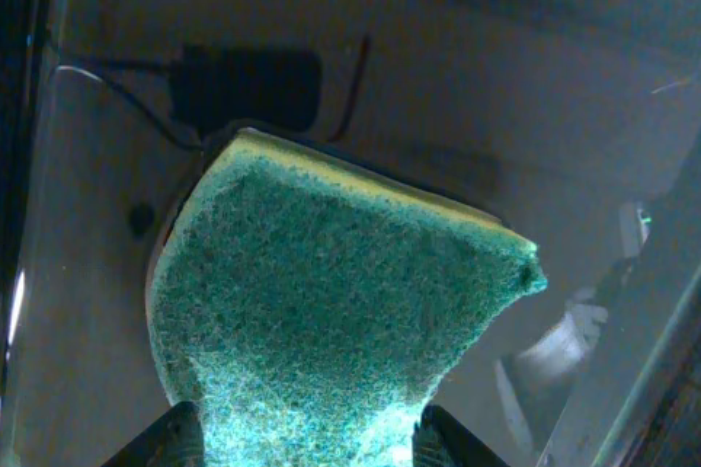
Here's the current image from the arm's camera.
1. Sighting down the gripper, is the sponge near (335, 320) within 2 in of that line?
Yes.
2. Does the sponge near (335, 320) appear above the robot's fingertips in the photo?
Yes.
